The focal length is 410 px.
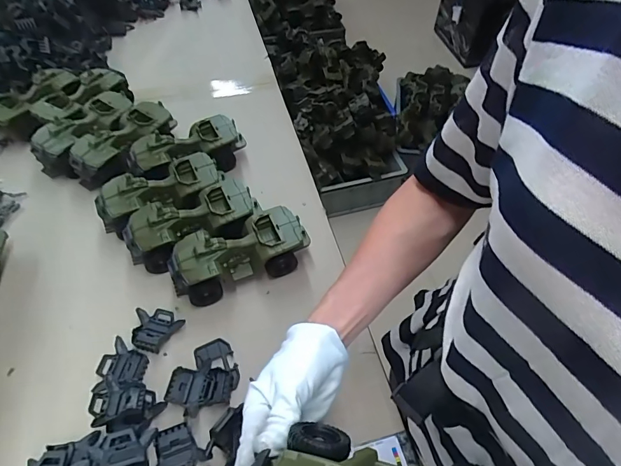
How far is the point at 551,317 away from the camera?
202 millimetres

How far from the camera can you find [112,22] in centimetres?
99.7

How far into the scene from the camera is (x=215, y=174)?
2.077 feet

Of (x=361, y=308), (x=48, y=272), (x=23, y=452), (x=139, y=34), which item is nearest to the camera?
(x=361, y=308)

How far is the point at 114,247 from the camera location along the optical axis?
0.641 metres

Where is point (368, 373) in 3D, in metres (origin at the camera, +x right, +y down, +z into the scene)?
(0.091, 0.218, 0.640)

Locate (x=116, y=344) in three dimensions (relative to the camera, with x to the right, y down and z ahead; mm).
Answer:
(-249, 143, 528)

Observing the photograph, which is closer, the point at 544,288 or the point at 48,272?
the point at 544,288

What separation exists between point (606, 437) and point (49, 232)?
0.734 meters

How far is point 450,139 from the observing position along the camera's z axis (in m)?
0.345

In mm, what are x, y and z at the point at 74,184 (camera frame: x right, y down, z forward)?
(-404, -83, 705)

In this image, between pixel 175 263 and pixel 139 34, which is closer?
pixel 175 263

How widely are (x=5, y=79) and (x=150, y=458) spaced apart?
31.49 inches

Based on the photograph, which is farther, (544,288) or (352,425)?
(352,425)

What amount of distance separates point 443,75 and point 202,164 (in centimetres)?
124.0

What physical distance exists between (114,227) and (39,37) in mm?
513

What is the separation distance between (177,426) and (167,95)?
0.651 metres

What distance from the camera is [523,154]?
22.7 cm

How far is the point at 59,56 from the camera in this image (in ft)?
2.770

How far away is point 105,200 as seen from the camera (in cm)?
60.0

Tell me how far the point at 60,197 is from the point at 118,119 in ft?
0.548

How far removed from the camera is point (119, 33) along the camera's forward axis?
3.314ft

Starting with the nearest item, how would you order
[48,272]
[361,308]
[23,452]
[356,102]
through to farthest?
[361,308], [23,452], [48,272], [356,102]
